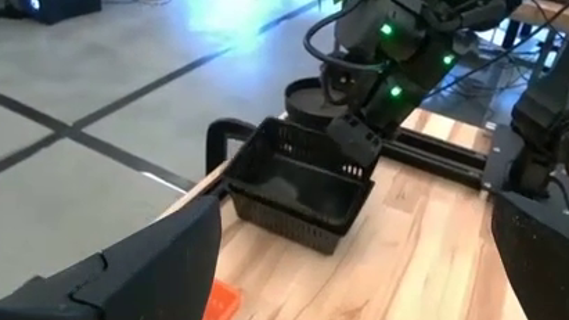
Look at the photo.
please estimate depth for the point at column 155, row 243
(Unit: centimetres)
8.1cm
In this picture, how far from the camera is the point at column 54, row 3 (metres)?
3.073m
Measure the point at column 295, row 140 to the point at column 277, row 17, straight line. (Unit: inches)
124.9in
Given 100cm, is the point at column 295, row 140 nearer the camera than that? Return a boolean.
True
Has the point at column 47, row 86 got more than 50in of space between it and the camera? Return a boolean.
True
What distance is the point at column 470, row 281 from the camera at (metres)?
0.516m
